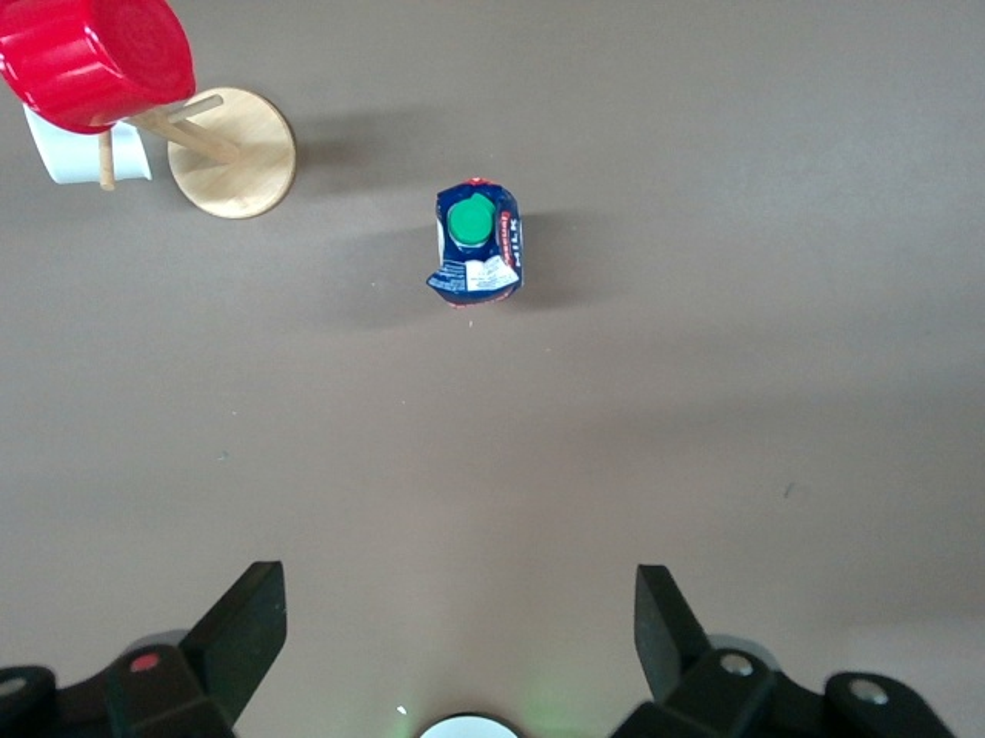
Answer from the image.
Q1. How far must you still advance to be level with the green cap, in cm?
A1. About 26.8 centimeters.

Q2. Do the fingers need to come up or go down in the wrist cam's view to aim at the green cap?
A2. Up.

